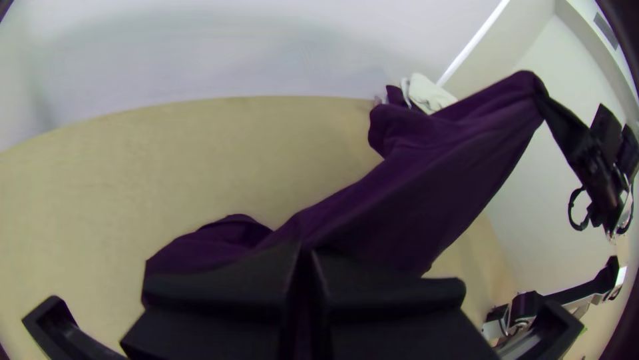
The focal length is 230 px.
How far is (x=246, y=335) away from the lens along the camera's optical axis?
1.41 inches

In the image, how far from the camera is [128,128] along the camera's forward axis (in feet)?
0.925

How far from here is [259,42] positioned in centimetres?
40.6

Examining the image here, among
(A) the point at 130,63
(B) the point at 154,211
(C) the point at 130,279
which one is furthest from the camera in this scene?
(A) the point at 130,63

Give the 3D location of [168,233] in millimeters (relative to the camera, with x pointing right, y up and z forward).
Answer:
(-163, -59, 240)

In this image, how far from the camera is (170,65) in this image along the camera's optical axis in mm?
353

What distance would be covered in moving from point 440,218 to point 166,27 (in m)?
0.472

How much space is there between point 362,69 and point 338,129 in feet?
0.942

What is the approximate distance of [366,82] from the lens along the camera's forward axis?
654 mm

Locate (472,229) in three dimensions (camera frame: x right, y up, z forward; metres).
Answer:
(0.433, -0.114, 0.465)

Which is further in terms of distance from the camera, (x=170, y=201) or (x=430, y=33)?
(x=430, y=33)

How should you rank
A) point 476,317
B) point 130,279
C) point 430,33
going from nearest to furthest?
1. point 130,279
2. point 476,317
3. point 430,33

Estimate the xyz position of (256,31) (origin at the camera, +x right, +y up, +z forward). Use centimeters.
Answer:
(-9.4, 30.5, 38.0)

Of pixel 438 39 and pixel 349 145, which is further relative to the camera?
pixel 438 39

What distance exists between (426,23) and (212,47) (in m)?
0.602

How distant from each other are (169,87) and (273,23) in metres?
0.252

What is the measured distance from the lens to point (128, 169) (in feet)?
0.835

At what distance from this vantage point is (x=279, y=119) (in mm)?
404

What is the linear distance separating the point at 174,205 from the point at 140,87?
295 millimetres

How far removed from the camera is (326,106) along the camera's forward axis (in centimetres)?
47.8

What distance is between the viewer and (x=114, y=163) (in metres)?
0.248

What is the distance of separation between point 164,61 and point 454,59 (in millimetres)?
1003

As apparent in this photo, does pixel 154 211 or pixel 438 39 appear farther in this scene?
pixel 438 39
